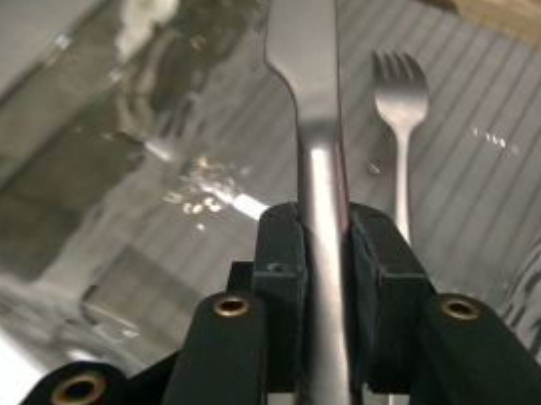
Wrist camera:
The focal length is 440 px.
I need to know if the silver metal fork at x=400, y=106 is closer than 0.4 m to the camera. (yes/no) yes
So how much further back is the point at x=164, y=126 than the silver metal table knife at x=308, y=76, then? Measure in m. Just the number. 0.08
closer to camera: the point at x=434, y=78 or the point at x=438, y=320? point at x=438, y=320
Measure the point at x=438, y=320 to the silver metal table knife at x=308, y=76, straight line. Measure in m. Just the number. 0.09
